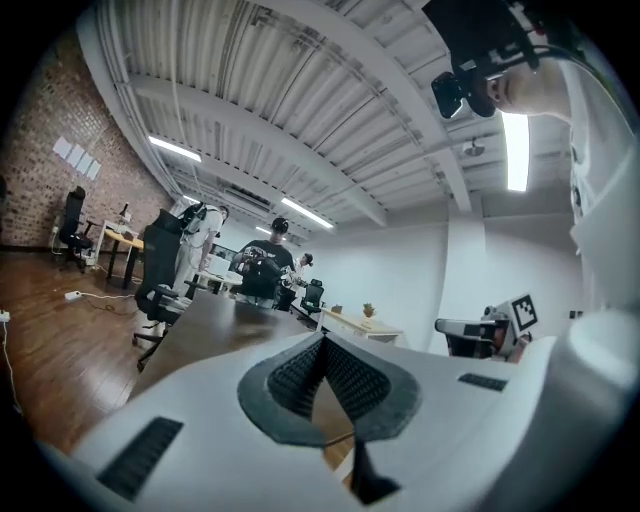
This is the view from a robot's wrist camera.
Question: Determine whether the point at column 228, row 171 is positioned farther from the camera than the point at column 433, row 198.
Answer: Yes.

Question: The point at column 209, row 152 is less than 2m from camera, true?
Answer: No.

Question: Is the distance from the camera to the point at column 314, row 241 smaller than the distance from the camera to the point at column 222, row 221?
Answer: No.

